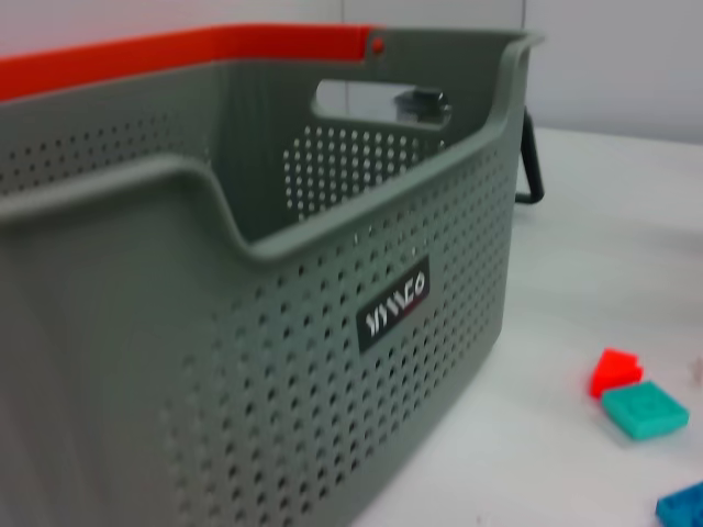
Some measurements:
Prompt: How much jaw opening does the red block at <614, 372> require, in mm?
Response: The red block at <614, 372> is roughly 24 mm across.

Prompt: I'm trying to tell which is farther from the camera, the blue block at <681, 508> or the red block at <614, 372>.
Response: For the blue block at <681, 508> versus the red block at <614, 372>, the deeper object is the red block.

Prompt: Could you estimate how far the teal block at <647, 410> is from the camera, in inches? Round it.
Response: Measured from the camera, the teal block at <647, 410> is 14 in away.

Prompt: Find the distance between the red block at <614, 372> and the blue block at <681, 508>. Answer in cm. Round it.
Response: The red block at <614, 372> and the blue block at <681, 508> sit about 10 cm from each other.

